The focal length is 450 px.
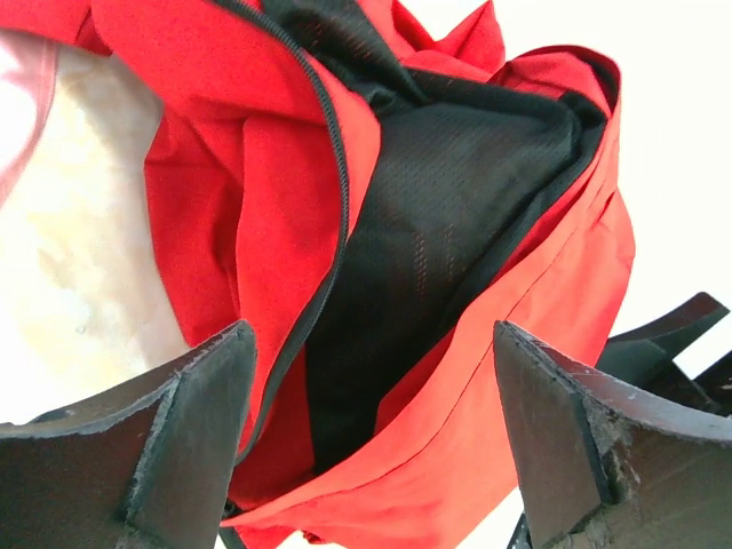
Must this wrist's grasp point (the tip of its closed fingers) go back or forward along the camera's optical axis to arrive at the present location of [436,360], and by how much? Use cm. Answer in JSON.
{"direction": "forward", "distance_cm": 4.0}

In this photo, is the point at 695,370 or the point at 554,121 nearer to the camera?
the point at 554,121

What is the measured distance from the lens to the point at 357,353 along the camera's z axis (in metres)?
0.228

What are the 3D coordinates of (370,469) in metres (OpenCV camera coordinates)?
(-0.001, 0.084, 0.192)

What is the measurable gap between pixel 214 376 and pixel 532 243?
143 mm

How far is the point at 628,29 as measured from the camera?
0.608 m

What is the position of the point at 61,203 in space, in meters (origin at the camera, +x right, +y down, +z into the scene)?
(-0.163, -0.038, 0.232)

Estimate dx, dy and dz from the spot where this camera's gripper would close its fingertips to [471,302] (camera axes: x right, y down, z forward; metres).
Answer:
(0.042, -0.008, 0.041)

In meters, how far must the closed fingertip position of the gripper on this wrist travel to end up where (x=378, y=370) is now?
0.085

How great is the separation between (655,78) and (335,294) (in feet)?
2.078

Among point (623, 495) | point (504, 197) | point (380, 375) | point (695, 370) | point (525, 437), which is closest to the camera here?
point (623, 495)

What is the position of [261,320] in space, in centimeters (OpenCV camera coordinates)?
(-4.8, 2.0, 19.6)

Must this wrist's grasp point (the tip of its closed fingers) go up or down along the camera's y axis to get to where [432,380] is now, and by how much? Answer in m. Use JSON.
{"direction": "down", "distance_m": 0.024}

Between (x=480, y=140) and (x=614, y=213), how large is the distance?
0.314ft

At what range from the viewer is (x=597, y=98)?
0.648 feet

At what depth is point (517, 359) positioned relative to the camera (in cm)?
12.1

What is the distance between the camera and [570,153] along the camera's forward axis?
0.192 meters

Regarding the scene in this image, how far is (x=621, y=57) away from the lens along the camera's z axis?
2.043 ft

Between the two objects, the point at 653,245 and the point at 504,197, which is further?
the point at 653,245

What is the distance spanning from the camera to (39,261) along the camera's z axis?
0.220 m

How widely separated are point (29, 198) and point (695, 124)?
2.429 ft

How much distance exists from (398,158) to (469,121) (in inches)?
1.46

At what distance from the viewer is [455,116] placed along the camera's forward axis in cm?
19.7

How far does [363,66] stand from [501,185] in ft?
0.291

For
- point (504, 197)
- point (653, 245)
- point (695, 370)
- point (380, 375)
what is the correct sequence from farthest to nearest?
point (653, 245) > point (695, 370) > point (380, 375) > point (504, 197)

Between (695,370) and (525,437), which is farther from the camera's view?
(695,370)

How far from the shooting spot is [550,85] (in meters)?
0.219
